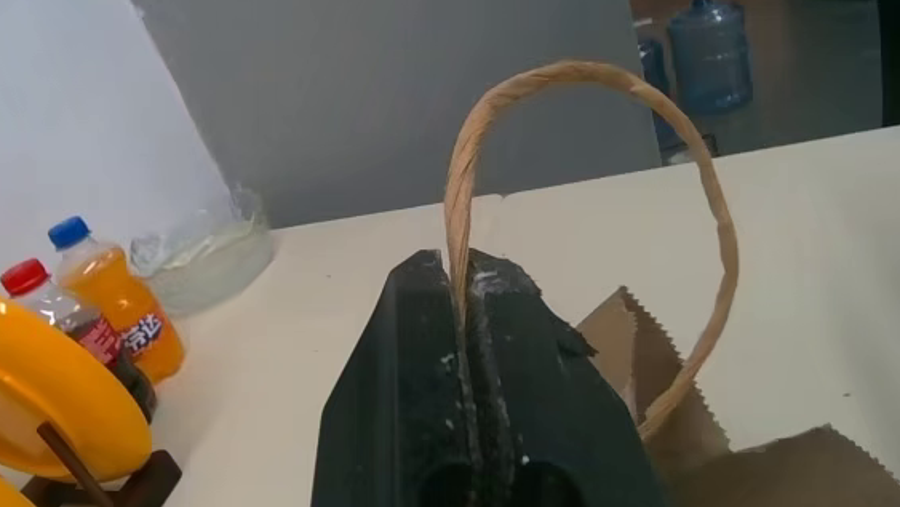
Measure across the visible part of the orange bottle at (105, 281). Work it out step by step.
Physical size ≈ 15.5 cm
Endpoints: (54, 227), (181, 362)
Size in the image = sqrt((181 - 54)^2 + (362 - 227)^2) = 185 px
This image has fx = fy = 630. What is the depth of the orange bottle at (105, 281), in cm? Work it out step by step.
Depth = focal length * physical size / size in the image = 630 * 15.5 / 185 = 52.8 cm
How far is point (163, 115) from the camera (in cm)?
76.9
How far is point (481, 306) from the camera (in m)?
0.07
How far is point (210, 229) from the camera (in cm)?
71.3
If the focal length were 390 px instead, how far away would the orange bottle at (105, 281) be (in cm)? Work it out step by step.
Depth = focal length * physical size / size in the image = 390 * 15.5 / 185 = 32.7 cm
